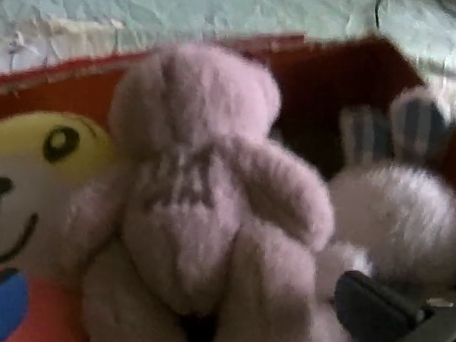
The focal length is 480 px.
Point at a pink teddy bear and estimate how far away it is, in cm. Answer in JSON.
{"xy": [208, 222], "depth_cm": 15.2}
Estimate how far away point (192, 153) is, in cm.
16.6
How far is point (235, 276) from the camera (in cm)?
14.8
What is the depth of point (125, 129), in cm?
17.6
